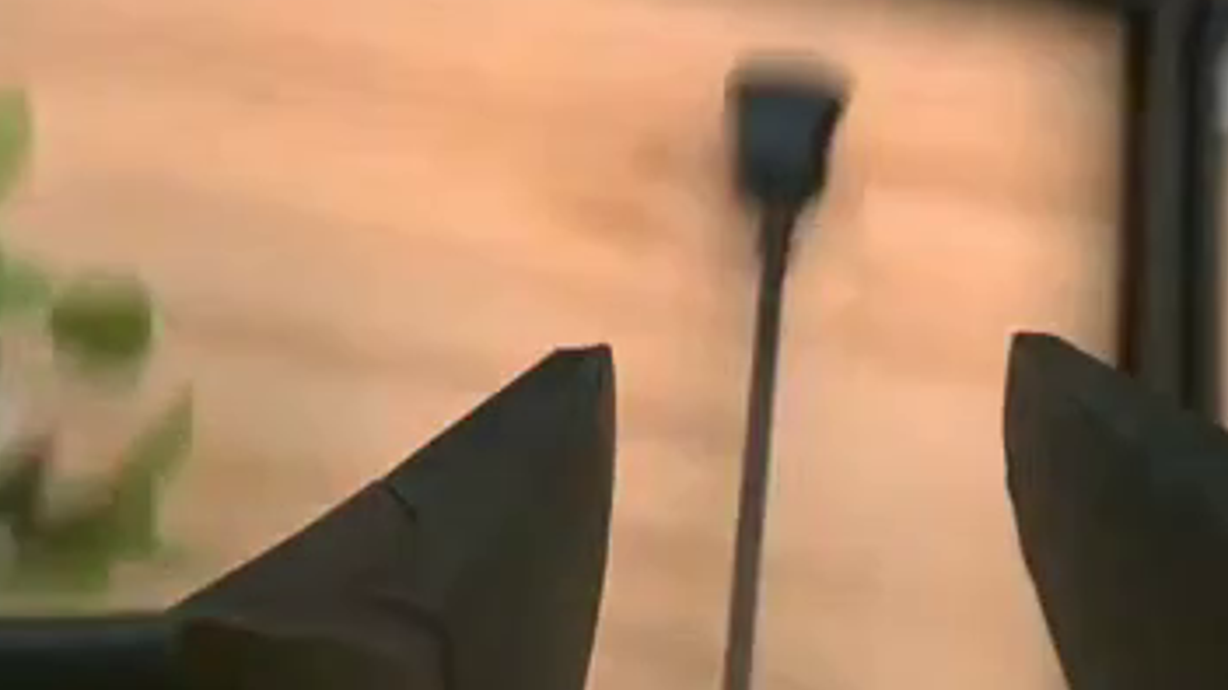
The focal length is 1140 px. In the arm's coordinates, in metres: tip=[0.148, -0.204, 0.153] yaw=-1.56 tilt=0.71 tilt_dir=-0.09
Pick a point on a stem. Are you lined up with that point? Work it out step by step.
Stem: pixel (753, 499)
Where the gripper would land if lowered straight down: (702, 511)
Offset right in the image: about 0.012 m
Offset up in the image: about 0.003 m
Image right, in the arm's axes = (cos(yaw), sin(yaw)) = (cos(-1.56), sin(-1.56)) = (0.011, -1.000)
Image up, in the arm's axes = (-sin(yaw), cos(yaw)) = (1.000, 0.011)
Move = offset right * image right + offset up * image up = 0.012 * (0.011, -1.000) + 0.003 * (1.000, 0.011) = (0.003, -0.012) m
Target = tip + move = (0.148, -0.204) + (0.003, -0.012) = (0.151, -0.216) m
Distance to move = sqrt(0.003^2 + (-0.012)^2) = 0.012 m
Lined up (within 0.02 m)? 0.012 < 0.02, so yes
